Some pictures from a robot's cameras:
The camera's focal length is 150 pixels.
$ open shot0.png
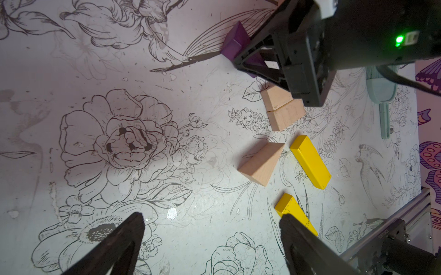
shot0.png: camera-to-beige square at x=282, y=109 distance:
222 millimeters
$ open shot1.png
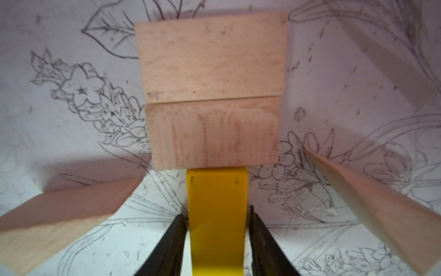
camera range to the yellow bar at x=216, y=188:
76 millimeters
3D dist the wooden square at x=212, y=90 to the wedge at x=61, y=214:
85 millimeters
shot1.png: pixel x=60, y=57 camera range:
77 millimeters
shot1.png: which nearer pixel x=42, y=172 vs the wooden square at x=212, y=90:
the wooden square at x=212, y=90
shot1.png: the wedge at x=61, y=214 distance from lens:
69 millimeters
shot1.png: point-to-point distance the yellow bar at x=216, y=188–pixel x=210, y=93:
42 millimeters
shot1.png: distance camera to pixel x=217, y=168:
76 millimeters
